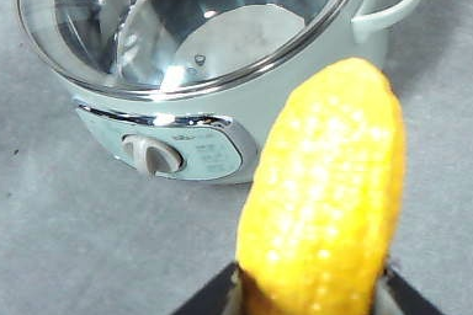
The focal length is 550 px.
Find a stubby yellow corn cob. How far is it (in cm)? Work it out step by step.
Position in the image: (319, 217)
Opposite edges: (237, 251), (374, 280)
Size in pixels = √((374 - 237)² + (280 - 251)²) = 140 px
Physical size ≈ 3.1 cm
Depth = focal length × physical size / size in pixels = 550 × 3.1 / 140 = 12.2 cm
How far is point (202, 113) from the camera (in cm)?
32.7
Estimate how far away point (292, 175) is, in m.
0.115
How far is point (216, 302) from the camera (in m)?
0.106
